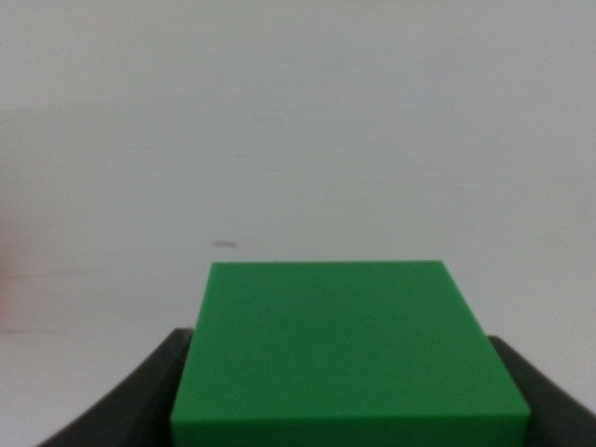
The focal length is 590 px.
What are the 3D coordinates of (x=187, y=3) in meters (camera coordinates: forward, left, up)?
(0.260, 0.048, 0.096)

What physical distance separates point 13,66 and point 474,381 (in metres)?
0.250

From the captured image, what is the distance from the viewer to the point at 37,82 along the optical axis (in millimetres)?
268

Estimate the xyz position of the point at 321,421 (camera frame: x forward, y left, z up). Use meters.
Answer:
(0.086, -0.003, -0.029)

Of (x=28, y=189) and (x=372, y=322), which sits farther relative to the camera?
(x=28, y=189)

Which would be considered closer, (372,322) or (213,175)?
(372,322)

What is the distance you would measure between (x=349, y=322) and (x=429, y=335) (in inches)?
0.57

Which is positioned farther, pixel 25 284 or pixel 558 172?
pixel 25 284

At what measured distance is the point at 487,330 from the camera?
10.70 inches

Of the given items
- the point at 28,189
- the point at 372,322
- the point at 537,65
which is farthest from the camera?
the point at 28,189

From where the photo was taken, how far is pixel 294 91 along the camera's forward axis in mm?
263

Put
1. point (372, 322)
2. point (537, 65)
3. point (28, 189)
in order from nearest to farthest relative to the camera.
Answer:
point (372, 322)
point (537, 65)
point (28, 189)

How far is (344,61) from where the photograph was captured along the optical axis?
260 mm

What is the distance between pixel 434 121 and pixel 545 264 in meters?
0.081

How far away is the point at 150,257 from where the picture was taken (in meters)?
0.279

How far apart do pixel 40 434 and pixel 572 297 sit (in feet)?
0.857

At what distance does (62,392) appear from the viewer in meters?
0.292

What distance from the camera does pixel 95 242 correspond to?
27.9 centimetres

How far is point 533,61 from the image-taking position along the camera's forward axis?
0.255 m

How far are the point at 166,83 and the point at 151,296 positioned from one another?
3.89 inches

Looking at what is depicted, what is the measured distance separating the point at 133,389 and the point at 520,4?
0.232m

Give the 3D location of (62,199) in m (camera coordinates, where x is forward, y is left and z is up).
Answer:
(0.276, 0.109, 0.011)

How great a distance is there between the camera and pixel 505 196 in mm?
263
